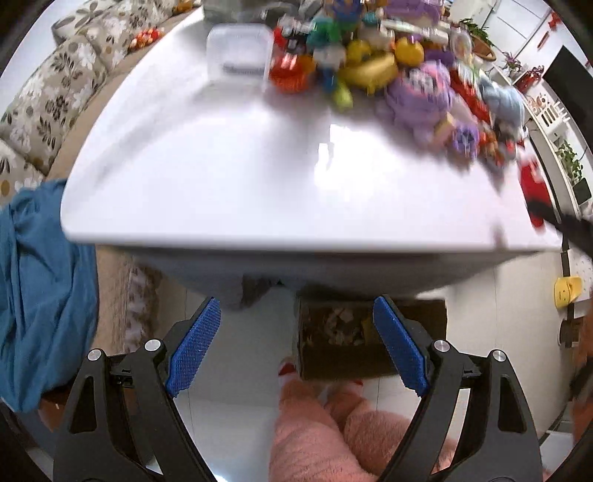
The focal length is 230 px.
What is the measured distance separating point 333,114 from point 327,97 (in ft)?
0.094

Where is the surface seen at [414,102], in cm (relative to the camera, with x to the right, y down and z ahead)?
(10.9, -13.0, 16.4)

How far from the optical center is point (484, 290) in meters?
0.901

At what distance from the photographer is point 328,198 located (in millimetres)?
170

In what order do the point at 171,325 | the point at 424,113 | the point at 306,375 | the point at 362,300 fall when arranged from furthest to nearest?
the point at 171,325 → the point at 362,300 → the point at 306,375 → the point at 424,113

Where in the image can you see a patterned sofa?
(45, 93)

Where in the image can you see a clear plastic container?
(239, 56)

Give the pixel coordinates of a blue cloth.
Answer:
[41,289]

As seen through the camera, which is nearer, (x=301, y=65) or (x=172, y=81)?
(x=301, y=65)

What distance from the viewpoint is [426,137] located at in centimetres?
18.3

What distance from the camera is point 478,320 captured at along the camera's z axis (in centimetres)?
85.5

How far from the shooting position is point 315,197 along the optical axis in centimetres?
17.0

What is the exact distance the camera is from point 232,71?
0.195 meters

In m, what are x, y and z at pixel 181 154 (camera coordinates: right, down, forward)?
(-0.104, -0.077, 0.173)

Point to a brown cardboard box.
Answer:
(348, 337)

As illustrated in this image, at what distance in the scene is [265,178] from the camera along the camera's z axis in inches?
6.73

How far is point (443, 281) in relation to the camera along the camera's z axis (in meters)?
0.461

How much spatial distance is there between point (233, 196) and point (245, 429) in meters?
0.967

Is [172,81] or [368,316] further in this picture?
[368,316]

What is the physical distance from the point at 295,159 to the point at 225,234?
8.2 centimetres

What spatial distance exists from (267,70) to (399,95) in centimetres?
13.1
